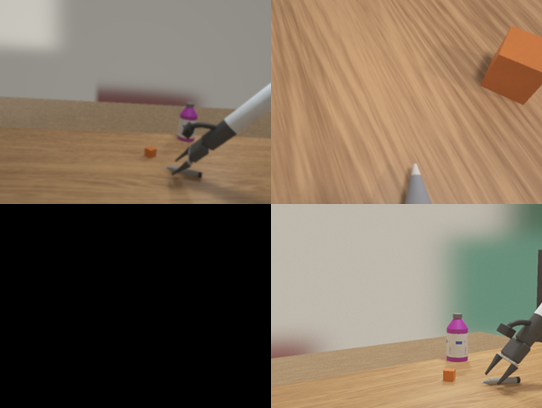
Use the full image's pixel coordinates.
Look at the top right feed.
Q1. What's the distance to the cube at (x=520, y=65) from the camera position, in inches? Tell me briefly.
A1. The depth of the cube at (x=520, y=65) is 5.8 inches.

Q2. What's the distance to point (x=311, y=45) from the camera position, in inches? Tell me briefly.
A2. The depth of point (x=311, y=45) is 6.7 inches.

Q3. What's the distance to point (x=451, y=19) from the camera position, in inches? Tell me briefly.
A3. The depth of point (x=451, y=19) is 8.0 inches.

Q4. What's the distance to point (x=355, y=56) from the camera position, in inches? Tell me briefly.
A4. The depth of point (x=355, y=56) is 6.7 inches.

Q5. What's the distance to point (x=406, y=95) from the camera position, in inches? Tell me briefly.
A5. The depth of point (x=406, y=95) is 6.2 inches.

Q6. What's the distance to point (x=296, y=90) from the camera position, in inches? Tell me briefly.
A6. The depth of point (x=296, y=90) is 5.9 inches.

